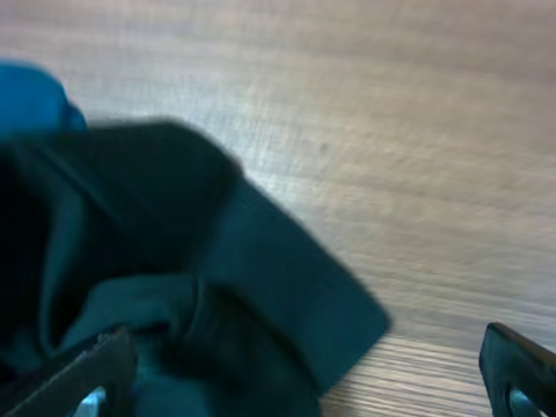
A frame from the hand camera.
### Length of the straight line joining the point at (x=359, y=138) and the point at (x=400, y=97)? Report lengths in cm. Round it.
My estimate is 3cm.

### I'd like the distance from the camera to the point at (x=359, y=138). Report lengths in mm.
Around 192mm.

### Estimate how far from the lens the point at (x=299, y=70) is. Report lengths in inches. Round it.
Looks like 8in.

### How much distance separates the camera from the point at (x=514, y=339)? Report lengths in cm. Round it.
Close to 8cm.

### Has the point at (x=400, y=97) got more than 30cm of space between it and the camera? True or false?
False

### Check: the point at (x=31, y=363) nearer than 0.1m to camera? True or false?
False

